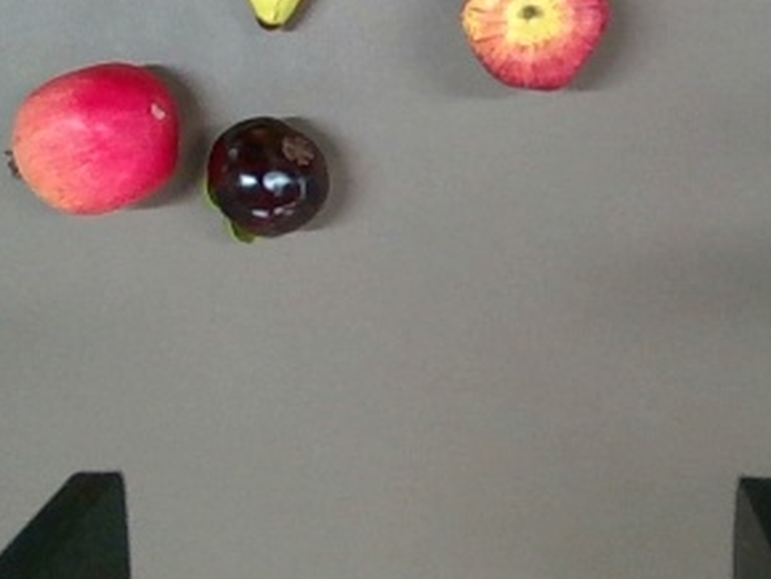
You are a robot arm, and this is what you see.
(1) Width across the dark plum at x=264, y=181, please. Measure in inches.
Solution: 2.2 inches
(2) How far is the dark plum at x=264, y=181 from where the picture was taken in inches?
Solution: 19.9 inches
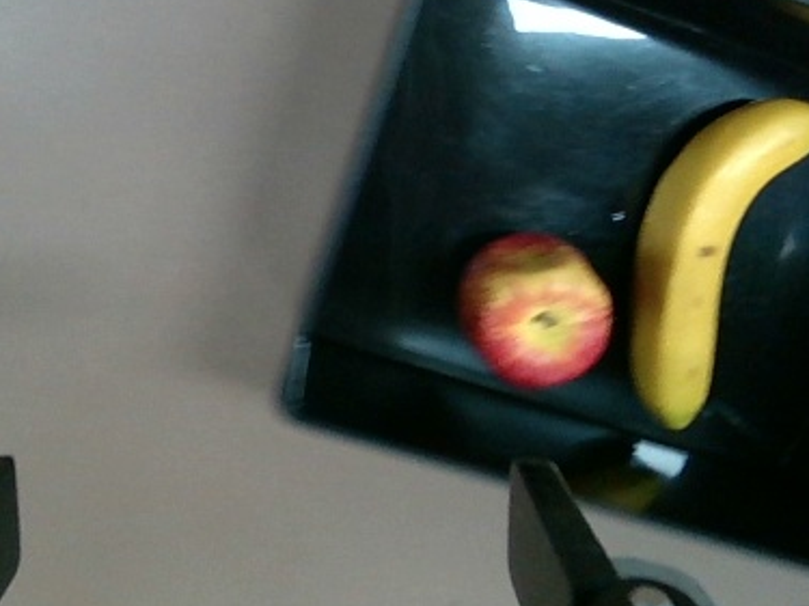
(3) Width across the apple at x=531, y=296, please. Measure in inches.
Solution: 2.7 inches
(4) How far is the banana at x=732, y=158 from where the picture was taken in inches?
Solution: 16.2 inches
